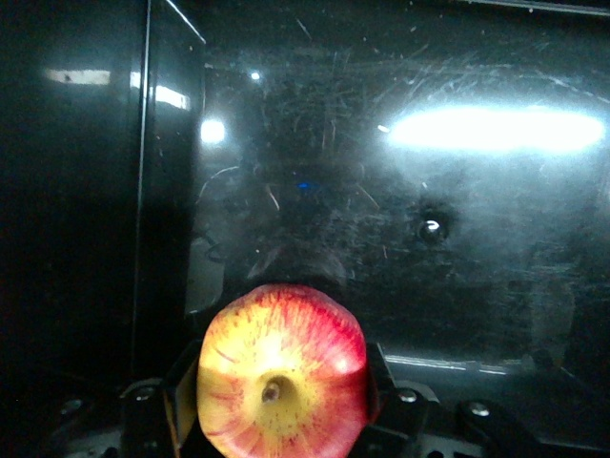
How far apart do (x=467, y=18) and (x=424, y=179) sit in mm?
76

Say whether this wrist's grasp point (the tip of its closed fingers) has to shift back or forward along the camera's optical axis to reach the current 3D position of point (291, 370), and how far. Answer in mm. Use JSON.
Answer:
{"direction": "back", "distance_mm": 36}

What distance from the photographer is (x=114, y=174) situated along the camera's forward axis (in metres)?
0.186

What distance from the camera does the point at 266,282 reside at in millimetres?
193

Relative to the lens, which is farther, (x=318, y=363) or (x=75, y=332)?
(x=75, y=332)

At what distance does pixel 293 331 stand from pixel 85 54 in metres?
0.163

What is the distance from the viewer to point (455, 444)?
101 mm

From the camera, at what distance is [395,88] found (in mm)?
176

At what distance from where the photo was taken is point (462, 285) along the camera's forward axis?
0.190 m

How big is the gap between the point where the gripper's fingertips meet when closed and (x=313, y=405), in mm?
39

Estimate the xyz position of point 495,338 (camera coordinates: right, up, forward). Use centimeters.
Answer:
(9.9, -5.5, 19.4)

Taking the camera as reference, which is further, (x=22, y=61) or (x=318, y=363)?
(x=22, y=61)

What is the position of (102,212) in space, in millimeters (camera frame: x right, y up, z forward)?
(-106, 11, 189)

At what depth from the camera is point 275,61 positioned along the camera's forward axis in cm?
17.6

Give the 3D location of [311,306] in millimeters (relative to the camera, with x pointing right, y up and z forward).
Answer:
(1, -28, 139)

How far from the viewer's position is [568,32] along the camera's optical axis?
0.558 ft

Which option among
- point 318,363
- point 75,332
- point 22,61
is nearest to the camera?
point 318,363

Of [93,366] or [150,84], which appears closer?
[150,84]

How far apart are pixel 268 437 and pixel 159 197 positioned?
0.407ft

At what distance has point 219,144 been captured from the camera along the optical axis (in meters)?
0.183

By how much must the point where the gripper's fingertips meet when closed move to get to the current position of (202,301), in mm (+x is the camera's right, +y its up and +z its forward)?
(-46, 26, 31)

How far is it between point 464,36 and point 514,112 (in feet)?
0.140

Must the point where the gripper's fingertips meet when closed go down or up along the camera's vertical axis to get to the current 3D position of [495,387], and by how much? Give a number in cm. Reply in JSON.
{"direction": "down", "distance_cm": 2.1}

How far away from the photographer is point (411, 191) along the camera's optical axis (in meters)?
0.184

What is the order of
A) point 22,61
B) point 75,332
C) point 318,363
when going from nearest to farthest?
1. point 318,363
2. point 22,61
3. point 75,332

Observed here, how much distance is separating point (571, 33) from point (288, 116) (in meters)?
0.137
